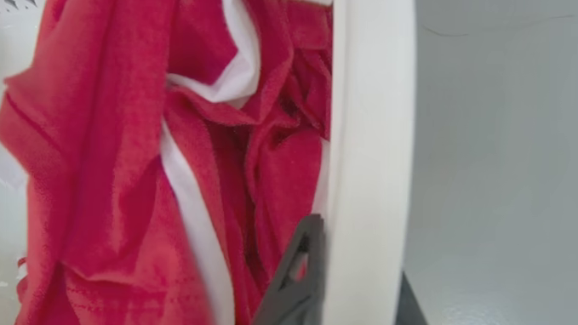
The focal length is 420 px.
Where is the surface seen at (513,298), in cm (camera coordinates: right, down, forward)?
(10.7, 6.5, 19.0)

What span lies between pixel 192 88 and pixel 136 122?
17mm

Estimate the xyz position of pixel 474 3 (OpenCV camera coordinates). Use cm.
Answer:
(8.7, -7.5, 18.8)

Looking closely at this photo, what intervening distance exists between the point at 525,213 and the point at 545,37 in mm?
83

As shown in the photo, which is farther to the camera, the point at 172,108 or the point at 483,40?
the point at 483,40

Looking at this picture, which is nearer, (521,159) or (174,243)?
(174,243)

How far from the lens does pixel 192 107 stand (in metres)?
0.118

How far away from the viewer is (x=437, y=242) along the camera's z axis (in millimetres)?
198

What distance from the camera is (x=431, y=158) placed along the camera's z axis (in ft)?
0.645

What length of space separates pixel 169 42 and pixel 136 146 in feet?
0.099

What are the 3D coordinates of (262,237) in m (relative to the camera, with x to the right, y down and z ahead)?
(-0.008, 0.023, 0.129)

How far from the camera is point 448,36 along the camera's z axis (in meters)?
0.192

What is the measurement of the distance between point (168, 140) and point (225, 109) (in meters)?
0.017

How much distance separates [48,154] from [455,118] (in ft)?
0.533

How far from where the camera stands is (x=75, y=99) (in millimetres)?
113

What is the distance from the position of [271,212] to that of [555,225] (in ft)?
0.467

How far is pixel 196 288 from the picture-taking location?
0.370 feet

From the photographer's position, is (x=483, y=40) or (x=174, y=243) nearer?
(x=174, y=243)

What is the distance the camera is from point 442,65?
0.193m

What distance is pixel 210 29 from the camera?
0.116 metres

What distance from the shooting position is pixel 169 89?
0.383 feet
